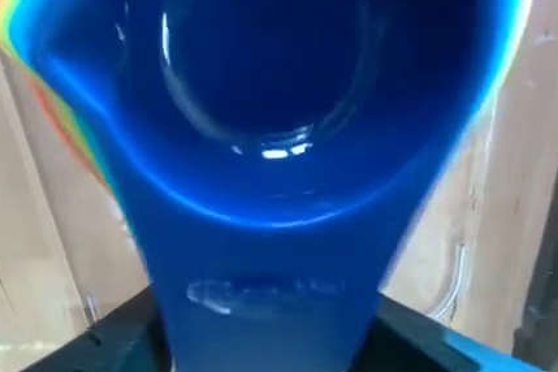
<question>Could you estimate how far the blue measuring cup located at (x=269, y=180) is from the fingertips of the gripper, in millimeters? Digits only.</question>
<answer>46</answer>
